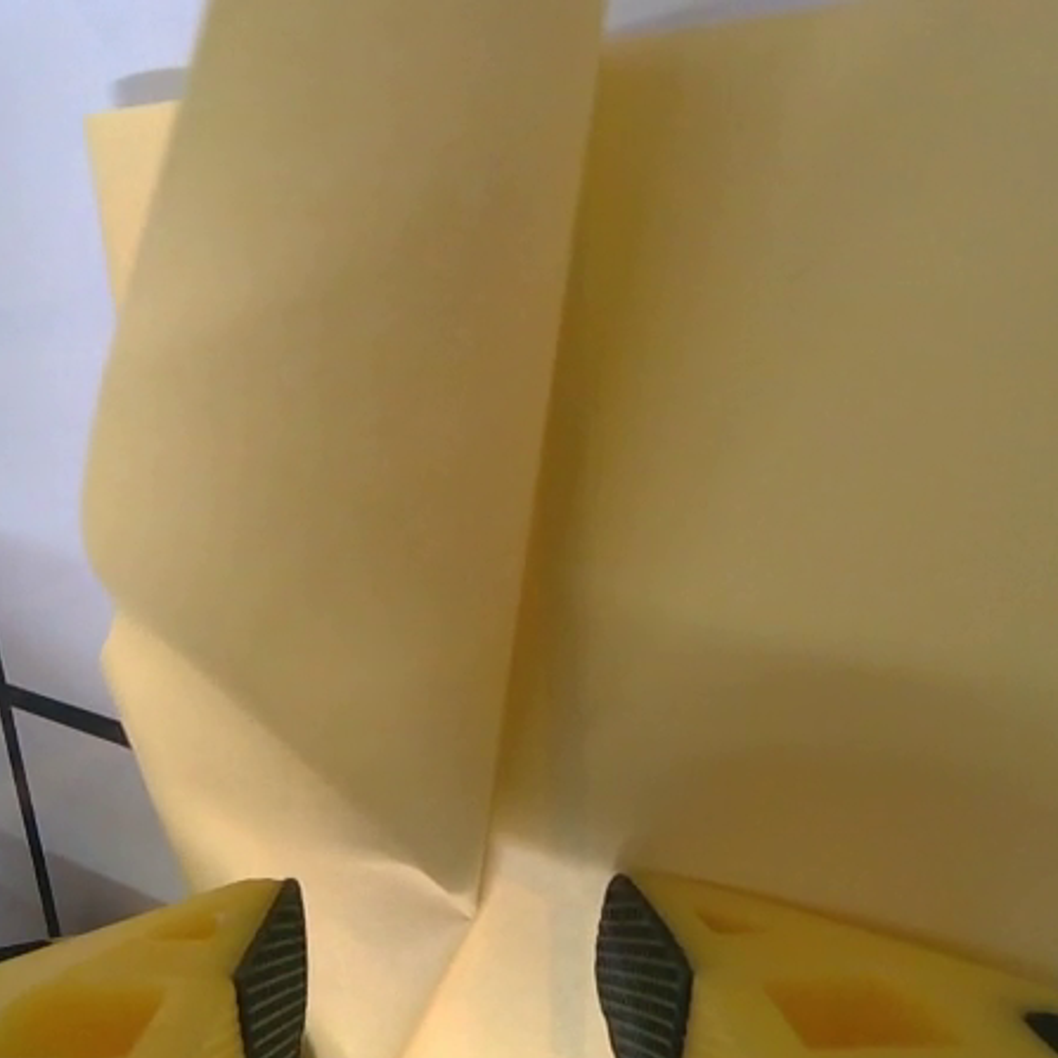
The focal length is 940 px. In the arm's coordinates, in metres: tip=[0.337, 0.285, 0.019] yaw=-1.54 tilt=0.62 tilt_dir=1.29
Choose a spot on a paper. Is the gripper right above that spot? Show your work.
Paper: pixel (881, 344)
Where the gripper would land: (502, 884)
Error right in the picture ~ 0.032 m
Error up in the picture ~ 0.056 m
Picture right, in the arm's axes = (cos(yaw), sin(yaw)) = (cos(-1.54), sin(-1.54)) = (0.031, -1.000)
Picture up, in the arm's axes = (-sin(yaw), cos(yaw)) = (1.000, 0.031)
Move = error right * picture right + error up * picture up = 0.032 * (0.031, -1.000) + 0.056 * (1.000, 0.031) = (0.057, -0.030) m
Target = tip + move = (0.337, 0.285) + (0.057, -0.030) = (0.394, 0.255) m
Length of the move = sqrt(0.057**2 + (-0.030)**2) = 0.064 m
Lined up (within 0.02 m)? 0.064 >= 0.02, so no
